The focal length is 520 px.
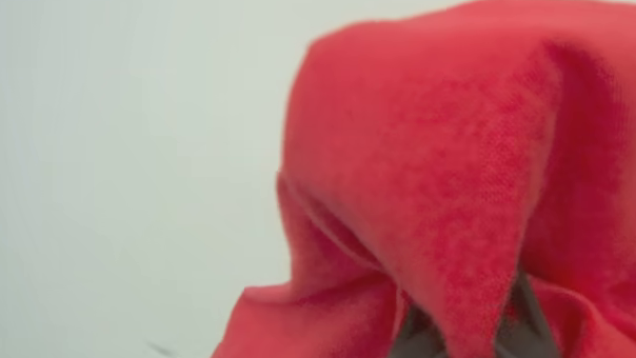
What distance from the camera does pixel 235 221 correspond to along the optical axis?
578mm

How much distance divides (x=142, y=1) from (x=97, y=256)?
0.907ft

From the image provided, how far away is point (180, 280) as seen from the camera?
61.9 centimetres

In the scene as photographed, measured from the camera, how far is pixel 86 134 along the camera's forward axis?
0.551 m

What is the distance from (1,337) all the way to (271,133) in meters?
0.424

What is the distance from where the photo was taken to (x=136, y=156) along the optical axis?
1.826ft

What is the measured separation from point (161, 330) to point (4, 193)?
0.698 feet

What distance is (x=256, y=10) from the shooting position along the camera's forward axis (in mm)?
481

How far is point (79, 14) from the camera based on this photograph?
0.500m

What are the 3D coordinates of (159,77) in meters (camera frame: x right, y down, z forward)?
(-0.136, -0.088, 0.518)

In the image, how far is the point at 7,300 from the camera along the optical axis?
0.653 metres

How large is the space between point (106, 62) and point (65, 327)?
33.0cm

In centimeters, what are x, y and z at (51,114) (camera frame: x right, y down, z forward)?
(-23.6, -5.6, 54.5)

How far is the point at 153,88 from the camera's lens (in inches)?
20.61

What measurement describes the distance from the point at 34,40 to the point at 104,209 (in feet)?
0.543

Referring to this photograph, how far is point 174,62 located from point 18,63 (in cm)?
13.3

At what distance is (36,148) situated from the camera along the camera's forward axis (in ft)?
1.849

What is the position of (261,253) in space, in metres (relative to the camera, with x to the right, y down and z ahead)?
(-0.060, 0.082, 0.594)
